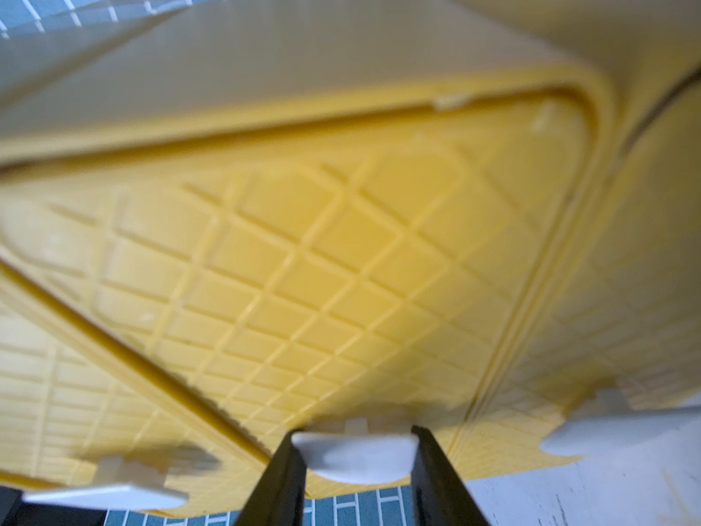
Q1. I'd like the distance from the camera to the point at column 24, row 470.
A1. Close to 9.0 centimetres.

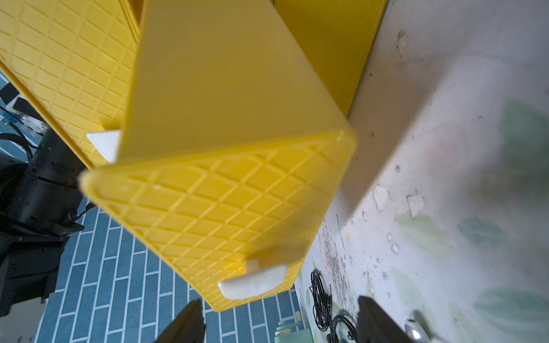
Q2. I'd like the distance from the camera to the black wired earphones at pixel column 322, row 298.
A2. Close to 32.4 centimetres.

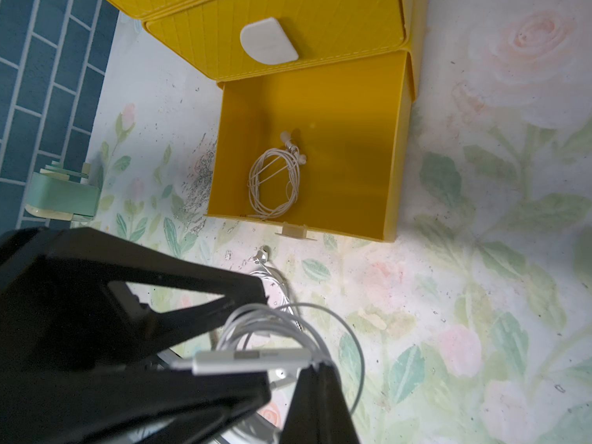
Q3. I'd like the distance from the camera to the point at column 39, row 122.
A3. Close to 53.9 centimetres.

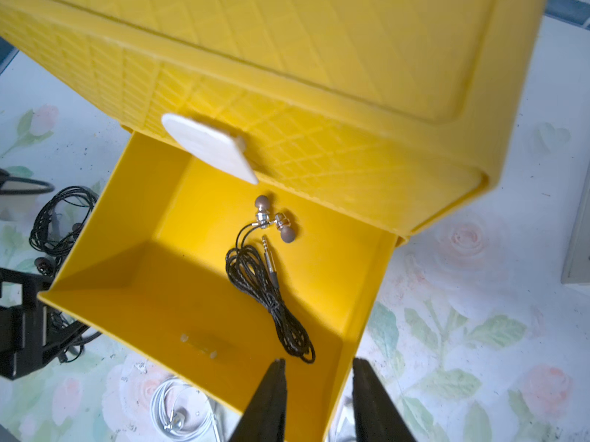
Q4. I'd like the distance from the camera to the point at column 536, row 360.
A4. Close to 22.7 centimetres.

